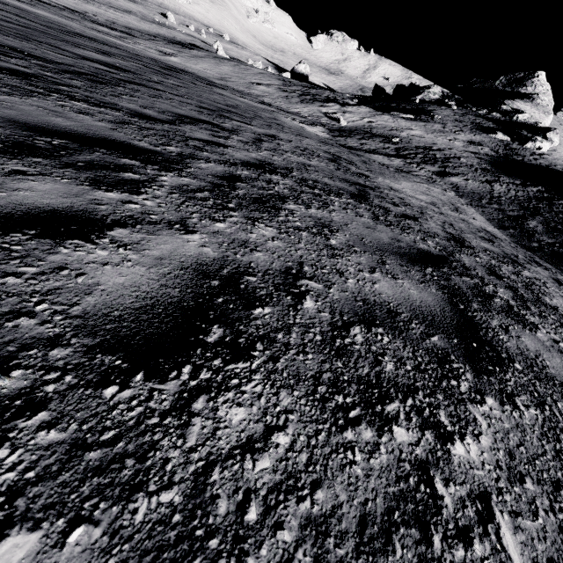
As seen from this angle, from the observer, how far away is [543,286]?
16.9ft

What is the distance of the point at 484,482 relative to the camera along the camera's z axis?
3.86ft

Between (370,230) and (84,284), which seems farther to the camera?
(370,230)

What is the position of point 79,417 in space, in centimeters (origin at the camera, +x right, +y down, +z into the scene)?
(-63, 42, 87)

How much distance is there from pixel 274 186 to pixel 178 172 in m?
1.44

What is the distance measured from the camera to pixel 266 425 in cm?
106

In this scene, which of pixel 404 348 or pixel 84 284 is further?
pixel 404 348

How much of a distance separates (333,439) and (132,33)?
40308mm

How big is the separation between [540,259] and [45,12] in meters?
32.7

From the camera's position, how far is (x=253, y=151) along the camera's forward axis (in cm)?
579

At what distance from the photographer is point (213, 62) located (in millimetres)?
28156

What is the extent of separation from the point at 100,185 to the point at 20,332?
1.59 meters

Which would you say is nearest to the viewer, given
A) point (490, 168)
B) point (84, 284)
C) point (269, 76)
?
point (84, 284)

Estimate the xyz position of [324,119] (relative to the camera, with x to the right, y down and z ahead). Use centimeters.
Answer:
(357, -1359, 2358)

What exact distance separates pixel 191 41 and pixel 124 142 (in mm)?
53889

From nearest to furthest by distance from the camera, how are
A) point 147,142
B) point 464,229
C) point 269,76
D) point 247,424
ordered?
point 247,424 < point 147,142 < point 464,229 < point 269,76

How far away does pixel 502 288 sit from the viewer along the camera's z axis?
147 inches

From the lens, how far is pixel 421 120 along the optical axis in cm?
3344

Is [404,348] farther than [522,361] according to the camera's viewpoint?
No

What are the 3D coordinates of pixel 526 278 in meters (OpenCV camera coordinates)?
(4.34, -0.05, 4.99)

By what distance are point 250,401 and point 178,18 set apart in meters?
94.6

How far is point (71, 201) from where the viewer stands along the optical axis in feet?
6.18

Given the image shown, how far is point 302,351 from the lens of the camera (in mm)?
1455
